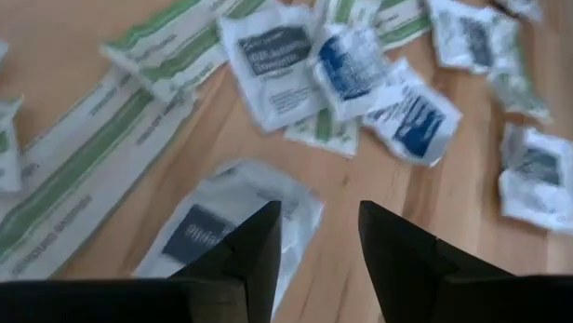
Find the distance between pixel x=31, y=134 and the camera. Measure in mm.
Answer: It's roughly 100 mm from the lens.
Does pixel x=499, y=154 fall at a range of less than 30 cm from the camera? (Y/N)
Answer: Y
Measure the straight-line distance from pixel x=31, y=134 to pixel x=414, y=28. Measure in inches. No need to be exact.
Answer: Close to 7 in.
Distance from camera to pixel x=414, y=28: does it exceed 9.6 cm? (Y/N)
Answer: Y
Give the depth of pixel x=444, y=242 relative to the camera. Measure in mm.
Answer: Pixel x=444, y=242 sits about 71 mm away.
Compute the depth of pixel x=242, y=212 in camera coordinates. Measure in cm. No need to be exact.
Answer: That's 11 cm.
